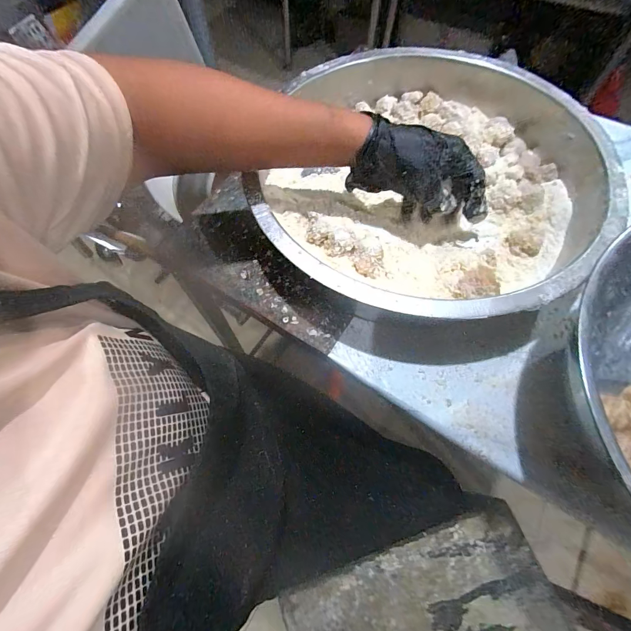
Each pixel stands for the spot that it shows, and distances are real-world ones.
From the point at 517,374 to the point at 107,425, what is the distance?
0.344 meters

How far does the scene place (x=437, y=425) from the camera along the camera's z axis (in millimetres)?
311

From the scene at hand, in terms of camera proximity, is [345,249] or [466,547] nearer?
[345,249]

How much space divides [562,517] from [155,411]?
1.346m

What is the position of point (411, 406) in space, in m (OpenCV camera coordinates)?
(0.091, 0.086, 0.318)

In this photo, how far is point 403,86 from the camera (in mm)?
464

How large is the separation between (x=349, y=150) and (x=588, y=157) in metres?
0.261

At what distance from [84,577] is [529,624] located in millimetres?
460

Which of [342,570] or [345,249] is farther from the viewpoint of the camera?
[342,570]

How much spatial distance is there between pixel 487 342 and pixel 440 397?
0.263ft

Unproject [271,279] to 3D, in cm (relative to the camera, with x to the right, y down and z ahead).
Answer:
(-5.1, -4.2, 37.8)

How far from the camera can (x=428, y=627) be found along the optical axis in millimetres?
364

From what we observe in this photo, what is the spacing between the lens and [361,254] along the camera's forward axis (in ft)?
1.029

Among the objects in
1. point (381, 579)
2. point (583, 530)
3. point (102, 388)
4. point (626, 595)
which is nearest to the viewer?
point (102, 388)

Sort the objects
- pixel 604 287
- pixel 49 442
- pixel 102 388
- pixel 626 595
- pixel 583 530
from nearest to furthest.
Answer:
1. pixel 49 442
2. pixel 102 388
3. pixel 604 287
4. pixel 626 595
5. pixel 583 530

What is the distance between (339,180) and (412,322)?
0.717 feet

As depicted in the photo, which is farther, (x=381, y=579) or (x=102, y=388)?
(x=381, y=579)

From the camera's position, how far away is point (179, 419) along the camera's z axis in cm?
19.2

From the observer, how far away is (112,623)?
0.466 feet

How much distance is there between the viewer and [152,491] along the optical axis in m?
0.167

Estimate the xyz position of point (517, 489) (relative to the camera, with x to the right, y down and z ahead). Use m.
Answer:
(0.637, 0.549, 1.073)

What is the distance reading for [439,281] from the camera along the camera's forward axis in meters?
0.336

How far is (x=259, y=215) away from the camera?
31.6cm
